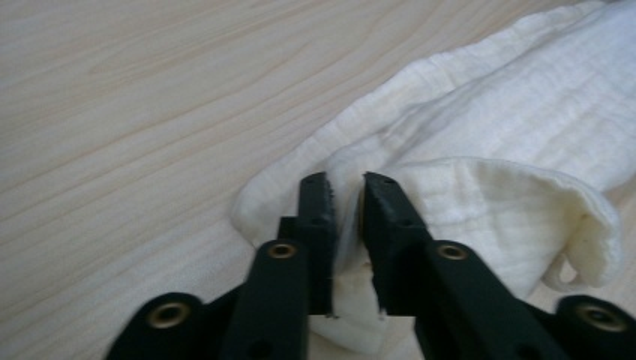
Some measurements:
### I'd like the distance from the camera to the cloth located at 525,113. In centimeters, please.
12.4 centimeters

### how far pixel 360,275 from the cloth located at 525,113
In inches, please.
3.6 inches

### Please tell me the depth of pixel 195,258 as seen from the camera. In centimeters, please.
12.8 centimeters

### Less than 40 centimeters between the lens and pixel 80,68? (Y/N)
Y

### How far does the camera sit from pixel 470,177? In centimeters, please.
10.1 centimeters

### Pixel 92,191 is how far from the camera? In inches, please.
5.5 inches

